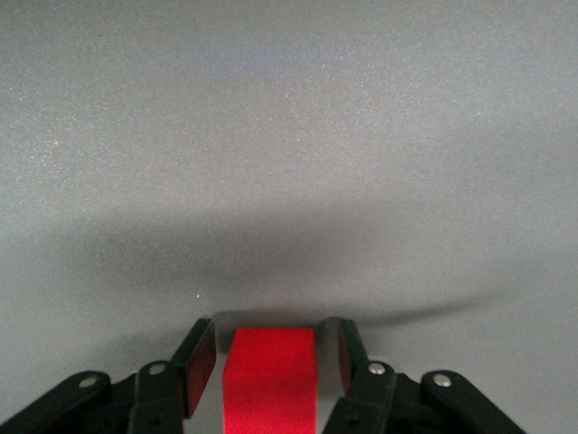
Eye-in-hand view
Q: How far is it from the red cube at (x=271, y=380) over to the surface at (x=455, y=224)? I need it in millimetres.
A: 97 millimetres
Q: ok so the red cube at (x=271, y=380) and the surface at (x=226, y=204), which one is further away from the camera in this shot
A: the surface at (x=226, y=204)
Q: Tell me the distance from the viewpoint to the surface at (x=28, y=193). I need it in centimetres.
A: 14.4 centimetres
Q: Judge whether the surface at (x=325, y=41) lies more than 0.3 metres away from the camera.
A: nope
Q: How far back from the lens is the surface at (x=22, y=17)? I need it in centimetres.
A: 13.3 centimetres
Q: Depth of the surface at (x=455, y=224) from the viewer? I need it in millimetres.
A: 148 millimetres
